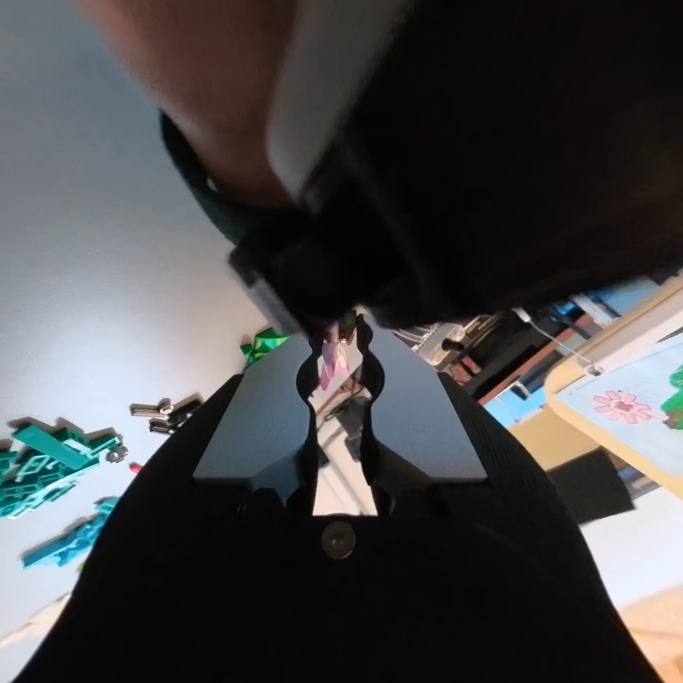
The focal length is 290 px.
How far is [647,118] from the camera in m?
0.03

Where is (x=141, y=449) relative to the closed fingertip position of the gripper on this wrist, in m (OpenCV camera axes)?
(-0.149, 0.094, 0.061)

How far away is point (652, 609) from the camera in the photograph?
2575 millimetres

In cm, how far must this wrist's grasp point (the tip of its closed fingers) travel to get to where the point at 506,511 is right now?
11.2

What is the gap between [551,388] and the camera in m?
0.31

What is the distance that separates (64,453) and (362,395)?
40.4 cm

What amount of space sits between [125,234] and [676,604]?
448.4cm

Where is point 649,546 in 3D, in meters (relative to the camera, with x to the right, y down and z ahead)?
(2.852, 1.901, 2.651)

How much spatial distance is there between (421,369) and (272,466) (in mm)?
56

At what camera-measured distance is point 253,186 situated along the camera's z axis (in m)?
0.06

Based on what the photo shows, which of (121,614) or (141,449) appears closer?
(121,614)

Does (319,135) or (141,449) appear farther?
(141,449)

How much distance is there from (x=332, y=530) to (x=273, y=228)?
0.170 feet

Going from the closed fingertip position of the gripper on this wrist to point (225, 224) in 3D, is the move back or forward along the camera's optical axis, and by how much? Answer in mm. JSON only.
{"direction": "back", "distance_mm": 86}

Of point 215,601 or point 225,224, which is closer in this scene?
point 215,601

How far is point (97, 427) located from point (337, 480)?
188.85 inches

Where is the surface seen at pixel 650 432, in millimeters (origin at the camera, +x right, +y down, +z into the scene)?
(294, 87, 273)

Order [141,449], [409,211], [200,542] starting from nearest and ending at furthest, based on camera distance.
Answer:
[409,211], [200,542], [141,449]

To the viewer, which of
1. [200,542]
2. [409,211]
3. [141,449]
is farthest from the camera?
[141,449]

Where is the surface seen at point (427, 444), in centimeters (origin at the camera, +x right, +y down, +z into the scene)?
(2.1, 2.6, 7.1)

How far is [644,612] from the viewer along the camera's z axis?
2598 millimetres

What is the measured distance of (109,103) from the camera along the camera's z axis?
0.261ft

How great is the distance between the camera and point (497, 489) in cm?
6.2

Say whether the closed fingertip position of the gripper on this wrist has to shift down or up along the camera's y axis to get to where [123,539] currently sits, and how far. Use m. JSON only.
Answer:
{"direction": "down", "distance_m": 0.051}

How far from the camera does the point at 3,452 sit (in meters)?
0.14

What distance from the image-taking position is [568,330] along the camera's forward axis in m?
1.25

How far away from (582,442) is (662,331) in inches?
50.71
